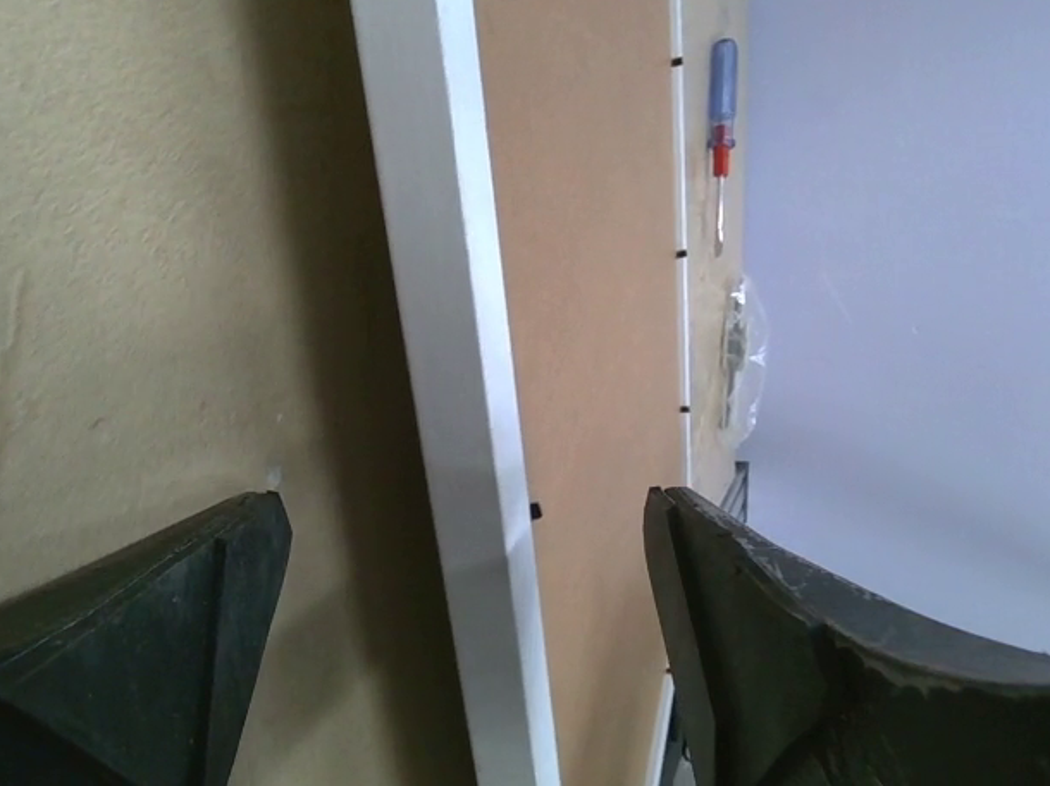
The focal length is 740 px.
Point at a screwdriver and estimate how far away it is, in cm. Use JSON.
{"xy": [723, 50], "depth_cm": 55.9}
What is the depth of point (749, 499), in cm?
85.2
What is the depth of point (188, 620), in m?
0.10
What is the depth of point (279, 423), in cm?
15.6
